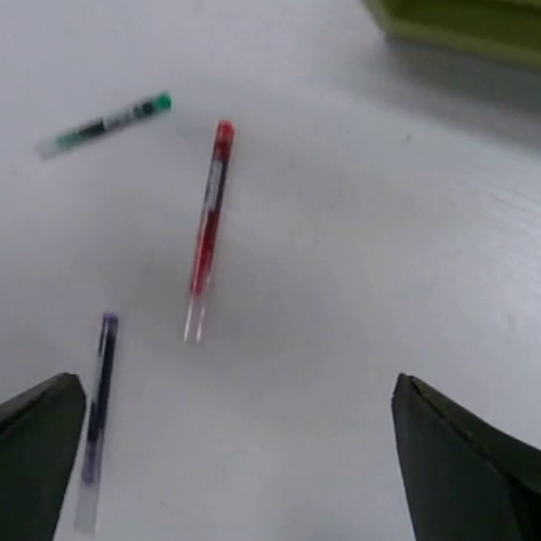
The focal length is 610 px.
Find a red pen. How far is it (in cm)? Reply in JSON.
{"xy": [223, 134], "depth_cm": 38.9}
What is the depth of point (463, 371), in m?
0.282
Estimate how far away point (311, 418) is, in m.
0.321
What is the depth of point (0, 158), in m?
0.541
